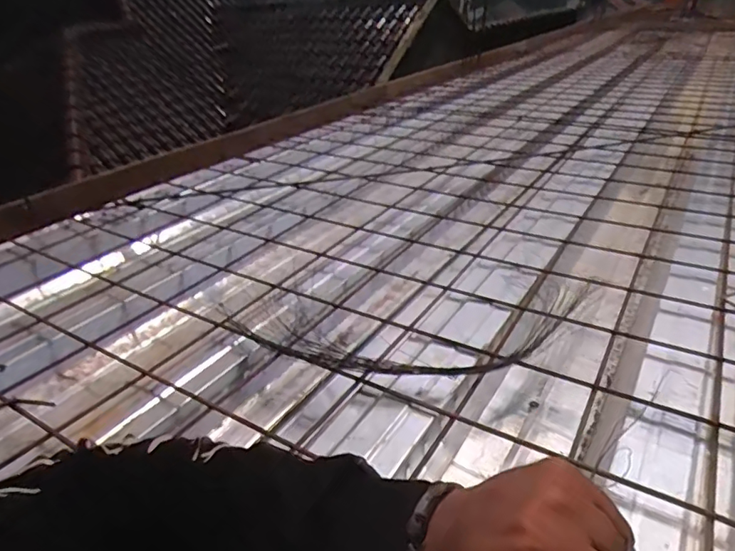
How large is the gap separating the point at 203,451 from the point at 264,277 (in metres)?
0.899

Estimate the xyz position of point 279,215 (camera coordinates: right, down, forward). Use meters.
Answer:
(-0.234, -0.160, 1.376)

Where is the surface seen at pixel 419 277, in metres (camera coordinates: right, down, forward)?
(0.114, 0.005, 1.121)

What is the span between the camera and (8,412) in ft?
2.650

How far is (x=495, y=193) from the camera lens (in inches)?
58.56

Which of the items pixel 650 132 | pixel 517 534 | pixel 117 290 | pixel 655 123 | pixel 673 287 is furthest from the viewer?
pixel 655 123

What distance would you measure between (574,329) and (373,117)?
156.5 centimetres

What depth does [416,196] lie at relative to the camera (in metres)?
1.407

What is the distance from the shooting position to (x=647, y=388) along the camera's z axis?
734mm

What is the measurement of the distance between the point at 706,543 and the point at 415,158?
1.494 meters

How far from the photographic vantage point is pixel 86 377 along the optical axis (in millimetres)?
908

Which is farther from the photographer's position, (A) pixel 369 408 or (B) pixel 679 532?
(A) pixel 369 408

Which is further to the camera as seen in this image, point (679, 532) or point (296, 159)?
point (296, 159)

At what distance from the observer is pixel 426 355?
814 millimetres

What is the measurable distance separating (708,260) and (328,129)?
4.712 ft

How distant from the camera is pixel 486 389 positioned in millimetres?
753

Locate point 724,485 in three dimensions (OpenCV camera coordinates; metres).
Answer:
(0.404, 0.238, 0.585)

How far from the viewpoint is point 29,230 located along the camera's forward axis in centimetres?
148.5

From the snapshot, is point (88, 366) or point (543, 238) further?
point (543, 238)

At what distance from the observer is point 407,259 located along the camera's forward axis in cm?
118.7

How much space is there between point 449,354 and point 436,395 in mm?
98

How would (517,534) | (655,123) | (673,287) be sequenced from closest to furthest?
(517,534) < (673,287) < (655,123)

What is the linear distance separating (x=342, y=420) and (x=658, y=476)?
1.281ft
